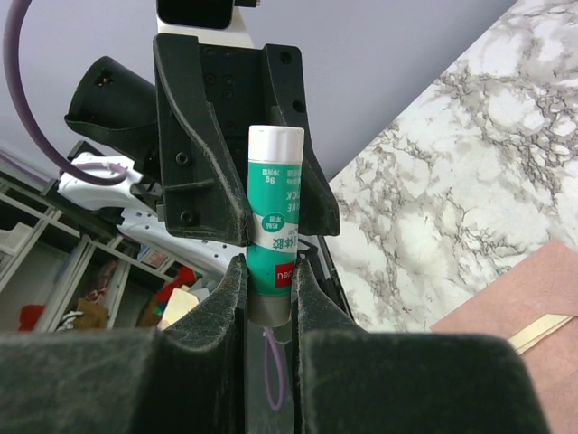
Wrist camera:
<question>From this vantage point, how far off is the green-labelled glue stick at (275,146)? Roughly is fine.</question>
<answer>12 centimetres</answer>
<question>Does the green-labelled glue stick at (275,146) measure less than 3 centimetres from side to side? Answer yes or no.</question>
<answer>Yes</answer>
